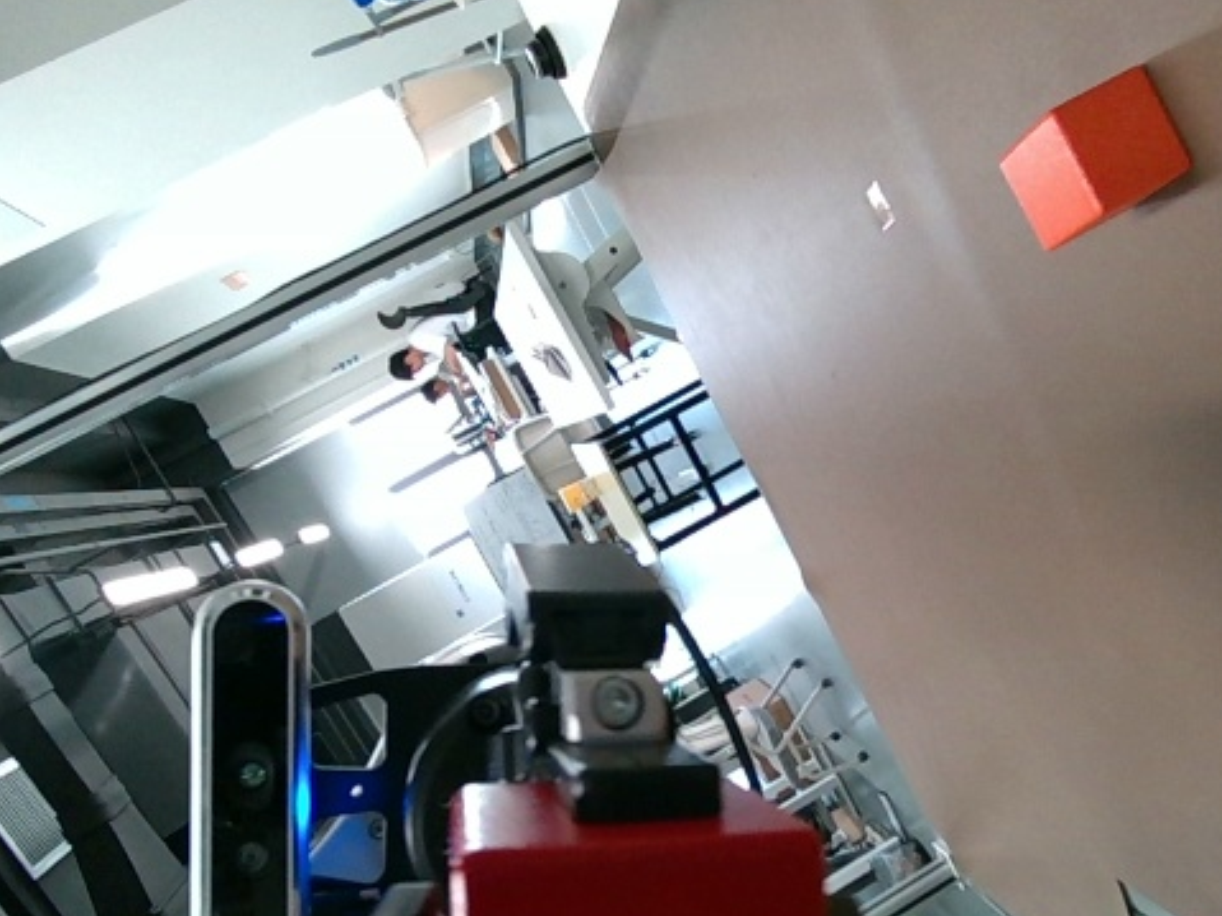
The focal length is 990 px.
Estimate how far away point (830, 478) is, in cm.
106.0
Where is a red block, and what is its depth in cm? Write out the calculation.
Position in the image: (1105, 149)
Opposite edges: (1064, 103), (1122, 211)
Span in pixels = √((1122 − 1064)² + (211 − 103)²) = 123 px
Physical span ≈ 5.0 cm
Distance = focal length × physical span / span in pixels = 990 × 5.0 / 123 = 40.2 cm
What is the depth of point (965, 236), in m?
0.59
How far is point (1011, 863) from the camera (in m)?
1.17
